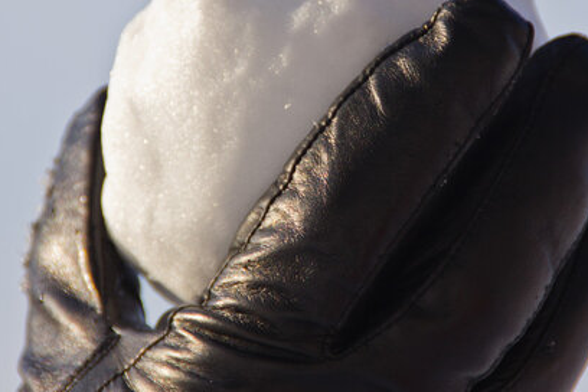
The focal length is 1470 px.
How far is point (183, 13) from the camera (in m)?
0.315
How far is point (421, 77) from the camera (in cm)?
29.9
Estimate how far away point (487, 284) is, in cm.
29.6
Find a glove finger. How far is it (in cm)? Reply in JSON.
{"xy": [365, 176], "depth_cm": 29.4}
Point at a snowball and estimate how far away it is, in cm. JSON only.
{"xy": [258, 67], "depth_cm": 30.4}
